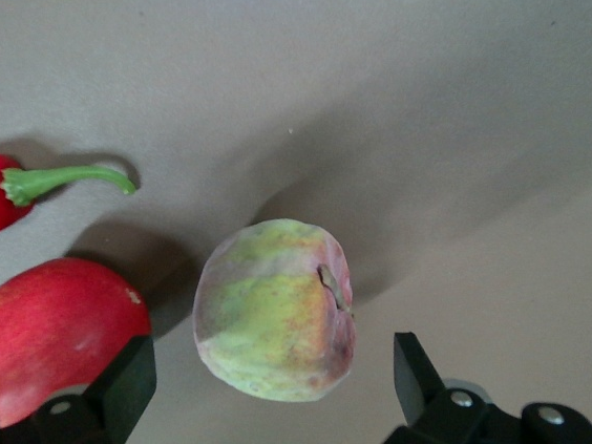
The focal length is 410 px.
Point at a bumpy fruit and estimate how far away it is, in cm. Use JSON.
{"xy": [274, 328], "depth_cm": 14.3}
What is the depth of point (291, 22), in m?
0.17
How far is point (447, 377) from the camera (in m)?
0.24
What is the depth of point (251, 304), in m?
0.15
